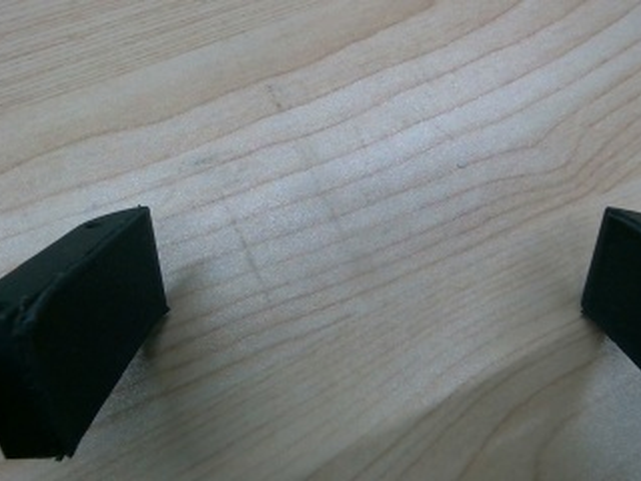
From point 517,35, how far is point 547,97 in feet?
0.078

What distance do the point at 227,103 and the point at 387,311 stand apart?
74mm

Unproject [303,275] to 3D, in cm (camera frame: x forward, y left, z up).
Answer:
(11.2, 0.4, -0.9)

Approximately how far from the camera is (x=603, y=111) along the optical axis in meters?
0.126

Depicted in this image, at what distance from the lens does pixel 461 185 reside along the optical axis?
0.118 metres

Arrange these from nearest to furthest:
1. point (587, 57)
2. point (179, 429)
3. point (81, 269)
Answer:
point (81, 269) → point (179, 429) → point (587, 57)

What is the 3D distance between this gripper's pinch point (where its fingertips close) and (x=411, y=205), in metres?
0.018

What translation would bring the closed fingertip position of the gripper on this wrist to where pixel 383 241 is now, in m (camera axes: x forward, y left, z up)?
(0.008, -0.006, -0.005)

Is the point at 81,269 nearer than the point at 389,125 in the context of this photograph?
Yes

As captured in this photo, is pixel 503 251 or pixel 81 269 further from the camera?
pixel 503 251

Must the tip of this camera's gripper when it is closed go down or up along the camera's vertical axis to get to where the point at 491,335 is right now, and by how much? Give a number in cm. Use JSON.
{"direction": "down", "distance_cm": 2.8}

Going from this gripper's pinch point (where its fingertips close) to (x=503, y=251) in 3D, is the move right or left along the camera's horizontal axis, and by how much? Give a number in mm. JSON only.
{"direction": "right", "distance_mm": 38}

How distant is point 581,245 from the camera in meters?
0.112

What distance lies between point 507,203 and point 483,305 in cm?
3.0

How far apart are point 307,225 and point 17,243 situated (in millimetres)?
74

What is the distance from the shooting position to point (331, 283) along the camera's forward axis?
112mm

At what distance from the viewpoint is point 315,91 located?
0.421 ft

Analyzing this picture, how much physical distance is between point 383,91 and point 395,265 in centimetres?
5.3

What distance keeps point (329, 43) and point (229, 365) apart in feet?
0.323

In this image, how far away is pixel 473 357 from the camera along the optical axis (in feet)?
0.344

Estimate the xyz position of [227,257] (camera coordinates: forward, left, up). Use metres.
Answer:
(0.115, 0.024, -0.004)

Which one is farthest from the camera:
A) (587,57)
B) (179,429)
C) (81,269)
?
(587,57)

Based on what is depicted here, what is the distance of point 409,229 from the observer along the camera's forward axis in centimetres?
11.6

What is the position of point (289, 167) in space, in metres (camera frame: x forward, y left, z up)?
(0.120, 0.008, 0.020)

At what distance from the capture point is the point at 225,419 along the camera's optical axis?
103mm

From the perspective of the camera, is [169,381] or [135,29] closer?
[169,381]

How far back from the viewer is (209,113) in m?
0.125
